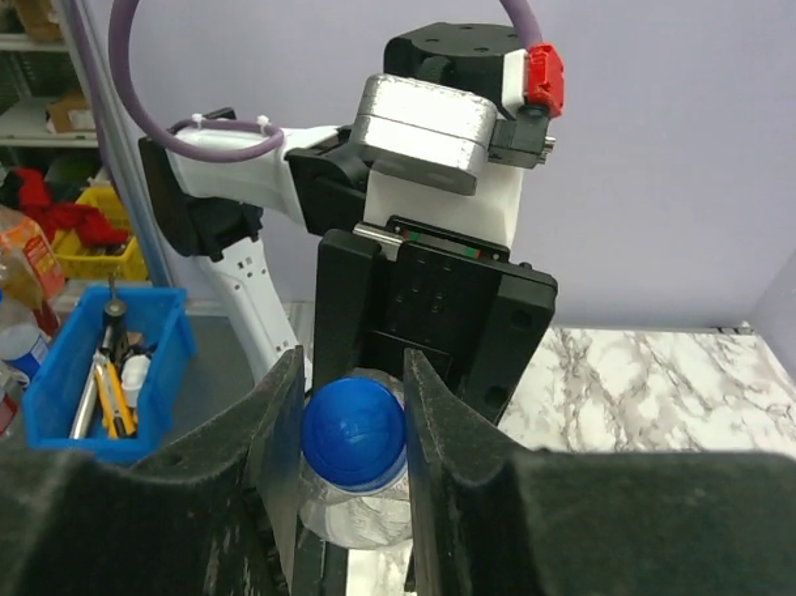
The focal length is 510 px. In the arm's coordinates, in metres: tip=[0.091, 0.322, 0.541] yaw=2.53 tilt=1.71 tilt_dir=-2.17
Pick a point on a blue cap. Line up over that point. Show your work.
Blue cap: pixel (353, 420)
Spot straight below the gripper: below the image
Offset right in the image ~ -0.002 m
Offset up in the image ~ -0.018 m (measured parallel to the ground, though from here the point appears above the landing spot)
Image right, in the arm's axes = (cos(yaw), sin(yaw)) = (cos(2.53), sin(2.53)) = (-0.819, 0.574)
Image up, in the arm's axes = (-sin(yaw), cos(yaw)) = (-0.574, -0.819)
Move = offset right * image right + offset up * image up = -0.002 * (-0.819, 0.574) + (-0.018) * (-0.574, -0.819) = (0.012, 0.014) m
New position = tip + move = (0.091, 0.322) + (0.012, 0.014) = (0.103, 0.336) m
Distance to move = sqrt(0.012**2 + 0.014**2) = 0.018 m
Lined up before moving (within 0.02 m)? 0.018 < 0.02, so yes
